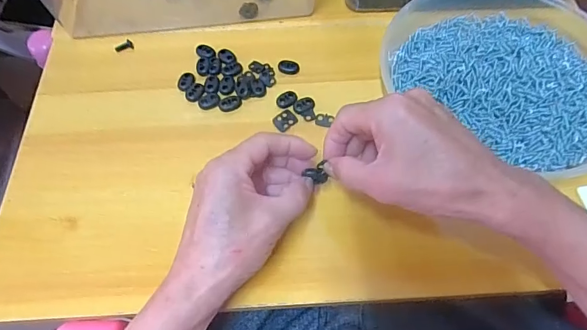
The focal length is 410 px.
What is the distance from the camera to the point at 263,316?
0.34 metres

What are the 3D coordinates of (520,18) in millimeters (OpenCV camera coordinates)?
(244, -157, 445)

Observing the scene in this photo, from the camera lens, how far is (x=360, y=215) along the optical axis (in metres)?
0.35

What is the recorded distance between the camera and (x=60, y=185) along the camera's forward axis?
36.2 cm

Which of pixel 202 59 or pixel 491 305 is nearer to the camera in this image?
pixel 491 305

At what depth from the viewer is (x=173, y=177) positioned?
0.38 meters

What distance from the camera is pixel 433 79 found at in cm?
39.1

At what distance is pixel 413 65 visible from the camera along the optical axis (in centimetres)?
40.6

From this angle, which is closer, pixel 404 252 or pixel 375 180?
pixel 375 180

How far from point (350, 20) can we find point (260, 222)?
27.8cm

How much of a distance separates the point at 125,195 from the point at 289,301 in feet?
0.56

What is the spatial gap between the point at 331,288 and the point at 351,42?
256 millimetres

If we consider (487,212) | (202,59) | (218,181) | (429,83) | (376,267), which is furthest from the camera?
(202,59)

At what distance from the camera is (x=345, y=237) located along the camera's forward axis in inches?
13.49

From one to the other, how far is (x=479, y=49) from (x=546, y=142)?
0.346 ft

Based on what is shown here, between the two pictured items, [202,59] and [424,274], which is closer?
[424,274]

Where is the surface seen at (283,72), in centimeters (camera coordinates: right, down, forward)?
(-1.1, -9.6, 43.1)

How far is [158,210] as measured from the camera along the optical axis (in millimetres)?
363

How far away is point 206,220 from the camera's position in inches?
10.88

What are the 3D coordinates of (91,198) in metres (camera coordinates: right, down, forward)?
(-0.176, 0.029, 0.361)

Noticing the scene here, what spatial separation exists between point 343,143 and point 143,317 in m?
0.18

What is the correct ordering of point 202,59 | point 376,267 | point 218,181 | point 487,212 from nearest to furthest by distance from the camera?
1. point 487,212
2. point 218,181
3. point 376,267
4. point 202,59
